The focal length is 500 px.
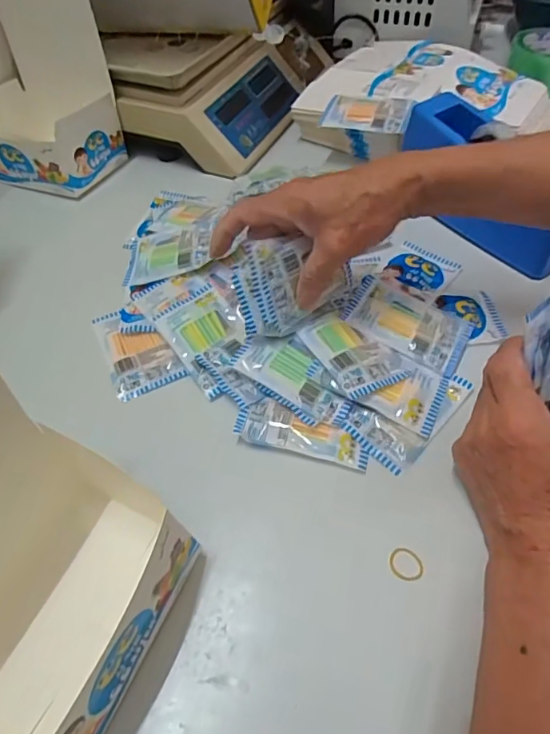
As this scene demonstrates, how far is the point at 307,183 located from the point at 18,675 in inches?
14.16

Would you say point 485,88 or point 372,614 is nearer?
point 372,614

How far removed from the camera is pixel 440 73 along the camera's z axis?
2.052 feet

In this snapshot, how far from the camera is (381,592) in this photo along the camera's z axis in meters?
0.326

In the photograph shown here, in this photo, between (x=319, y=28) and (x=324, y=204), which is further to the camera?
(x=319, y=28)

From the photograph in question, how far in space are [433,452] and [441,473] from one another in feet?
0.052

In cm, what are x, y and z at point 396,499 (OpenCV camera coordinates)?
(8.4, 9.1, 35.7)

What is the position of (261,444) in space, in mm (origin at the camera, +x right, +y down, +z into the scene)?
(-11, 57, 380)

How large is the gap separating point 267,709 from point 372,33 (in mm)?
840

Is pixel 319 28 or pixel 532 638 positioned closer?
pixel 532 638

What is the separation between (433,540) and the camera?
339 mm

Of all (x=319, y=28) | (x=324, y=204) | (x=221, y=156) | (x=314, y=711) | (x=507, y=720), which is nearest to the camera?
(x=507, y=720)

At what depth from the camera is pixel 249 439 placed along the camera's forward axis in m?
0.381

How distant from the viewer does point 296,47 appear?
693 mm

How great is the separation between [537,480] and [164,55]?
2.008 ft

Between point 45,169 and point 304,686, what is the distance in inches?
22.18

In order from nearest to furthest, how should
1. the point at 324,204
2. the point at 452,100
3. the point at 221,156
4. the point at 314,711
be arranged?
the point at 314,711 → the point at 324,204 → the point at 452,100 → the point at 221,156

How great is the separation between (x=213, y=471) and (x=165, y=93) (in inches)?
17.80

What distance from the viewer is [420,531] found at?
0.344 meters

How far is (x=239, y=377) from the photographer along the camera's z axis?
1.338ft

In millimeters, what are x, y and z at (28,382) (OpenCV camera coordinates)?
(-241, 15, 488)

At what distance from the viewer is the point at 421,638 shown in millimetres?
313

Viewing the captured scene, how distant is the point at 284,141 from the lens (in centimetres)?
64.1
